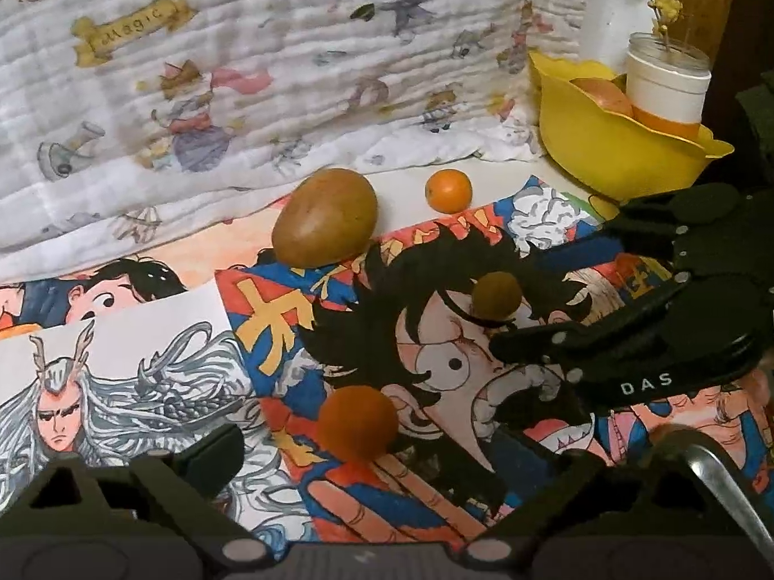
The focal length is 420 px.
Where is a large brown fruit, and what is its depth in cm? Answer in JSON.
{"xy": [326, 224], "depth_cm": 22.6}
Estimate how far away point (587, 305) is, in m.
0.246
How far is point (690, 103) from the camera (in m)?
0.234
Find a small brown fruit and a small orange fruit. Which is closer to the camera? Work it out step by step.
Small brown fruit: pixel (495, 295), depth ≈ 22.2 cm
Small orange fruit: pixel (357, 424), depth ≈ 16.5 cm
Compare the depths: 16.5 < 22.2
Answer: small orange fruit
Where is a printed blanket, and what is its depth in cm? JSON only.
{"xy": [250, 78], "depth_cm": 22.1}
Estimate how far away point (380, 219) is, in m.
0.290
